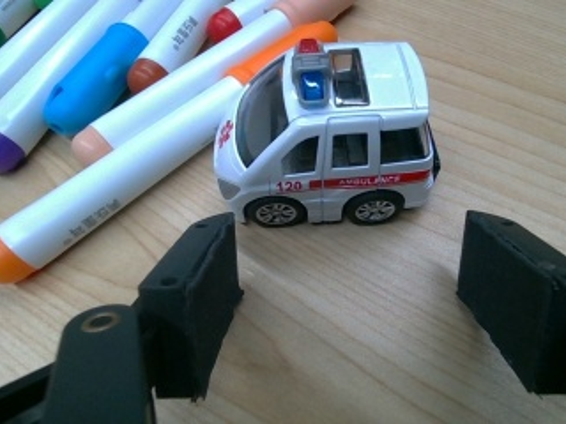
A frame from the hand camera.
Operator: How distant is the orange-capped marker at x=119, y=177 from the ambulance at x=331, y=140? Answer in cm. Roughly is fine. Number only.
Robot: 7
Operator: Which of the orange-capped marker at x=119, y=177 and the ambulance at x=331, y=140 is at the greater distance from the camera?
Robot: orange-capped marker
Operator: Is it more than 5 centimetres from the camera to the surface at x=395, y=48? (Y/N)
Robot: Y
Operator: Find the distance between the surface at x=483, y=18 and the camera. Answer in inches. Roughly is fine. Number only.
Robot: 6
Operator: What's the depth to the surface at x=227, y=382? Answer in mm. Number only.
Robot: 99
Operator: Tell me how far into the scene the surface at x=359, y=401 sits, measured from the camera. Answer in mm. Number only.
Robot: 94
